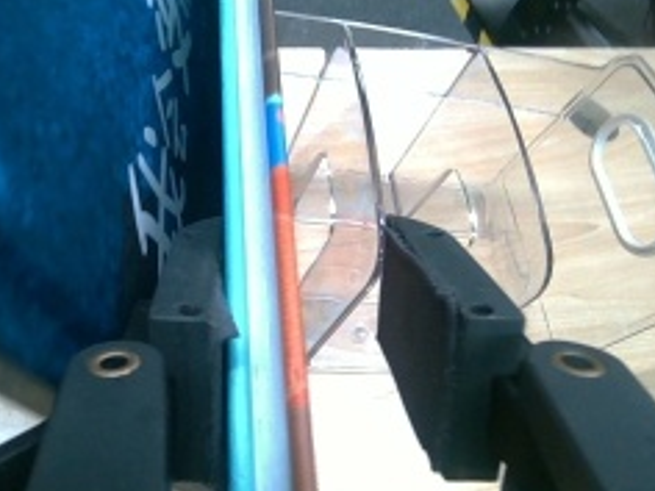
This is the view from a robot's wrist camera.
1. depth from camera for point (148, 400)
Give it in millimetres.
59
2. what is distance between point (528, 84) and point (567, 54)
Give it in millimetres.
86
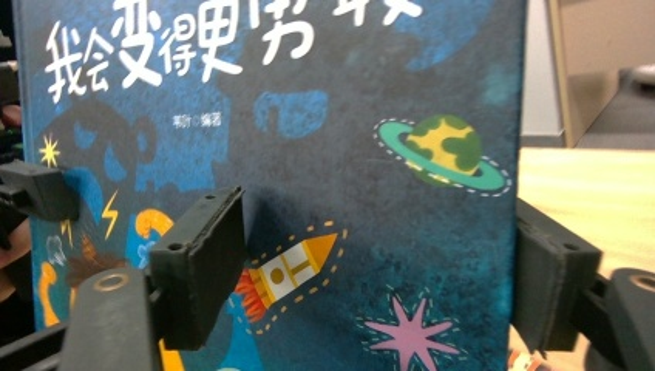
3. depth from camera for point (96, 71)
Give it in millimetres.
123
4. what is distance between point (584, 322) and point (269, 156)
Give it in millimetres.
76
